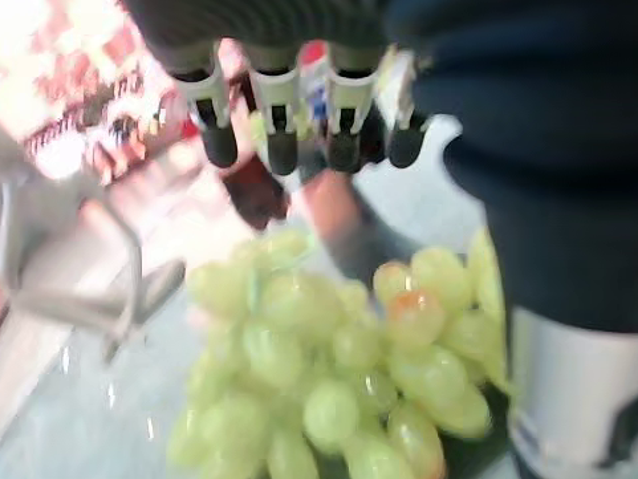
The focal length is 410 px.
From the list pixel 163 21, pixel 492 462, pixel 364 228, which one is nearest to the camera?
pixel 163 21

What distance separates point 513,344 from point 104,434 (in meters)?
0.282

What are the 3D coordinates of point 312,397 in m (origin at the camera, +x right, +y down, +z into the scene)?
(-0.003, 0.066, 0.168)

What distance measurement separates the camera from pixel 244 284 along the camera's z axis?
174 millimetres

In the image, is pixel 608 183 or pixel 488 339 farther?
pixel 488 339

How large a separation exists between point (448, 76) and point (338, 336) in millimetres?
126

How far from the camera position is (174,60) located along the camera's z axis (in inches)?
3.97

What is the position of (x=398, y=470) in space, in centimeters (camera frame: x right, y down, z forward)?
(2.6, 7.7, 13.3)

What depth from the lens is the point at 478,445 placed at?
147 mm

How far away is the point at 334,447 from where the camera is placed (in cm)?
16.4

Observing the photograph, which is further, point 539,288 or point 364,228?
point 364,228

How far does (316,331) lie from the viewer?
166 millimetres

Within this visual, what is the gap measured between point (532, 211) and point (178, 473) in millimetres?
223

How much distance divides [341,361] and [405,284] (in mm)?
47

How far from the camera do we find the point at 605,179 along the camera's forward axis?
4.9 centimetres

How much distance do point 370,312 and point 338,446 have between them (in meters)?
0.056

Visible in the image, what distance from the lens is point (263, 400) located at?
179 millimetres

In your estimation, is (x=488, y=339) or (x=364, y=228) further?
(x=364, y=228)

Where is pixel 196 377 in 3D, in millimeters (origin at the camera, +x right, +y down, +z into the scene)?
(-58, 65, 189)

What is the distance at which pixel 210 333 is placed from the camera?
0.189 meters

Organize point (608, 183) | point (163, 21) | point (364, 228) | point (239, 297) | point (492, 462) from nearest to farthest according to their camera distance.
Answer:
point (608, 183) → point (163, 21) → point (492, 462) → point (239, 297) → point (364, 228)

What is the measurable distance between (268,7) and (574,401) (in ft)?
0.269

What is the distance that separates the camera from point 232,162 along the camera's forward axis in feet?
0.503
